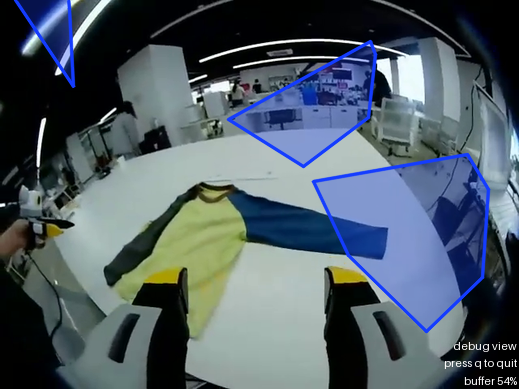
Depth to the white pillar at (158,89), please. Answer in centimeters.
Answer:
About 215.7 cm.
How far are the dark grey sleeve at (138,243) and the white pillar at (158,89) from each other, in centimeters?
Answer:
They're about 292.2 cm apart.
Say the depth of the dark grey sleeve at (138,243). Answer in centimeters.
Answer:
The dark grey sleeve at (138,243) sits about 39.1 cm away.
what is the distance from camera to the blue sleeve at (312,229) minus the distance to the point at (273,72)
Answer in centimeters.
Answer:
Estimated -552.5 cm.
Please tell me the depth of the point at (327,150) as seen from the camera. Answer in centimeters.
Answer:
The point at (327,150) sits about 69.8 cm away.
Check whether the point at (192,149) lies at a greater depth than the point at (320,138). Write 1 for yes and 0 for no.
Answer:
1
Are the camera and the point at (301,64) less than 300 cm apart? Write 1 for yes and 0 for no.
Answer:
0
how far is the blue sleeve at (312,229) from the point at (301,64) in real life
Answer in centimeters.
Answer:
Roughly 787.5 cm.
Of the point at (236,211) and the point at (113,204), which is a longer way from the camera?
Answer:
The point at (113,204), by depth.
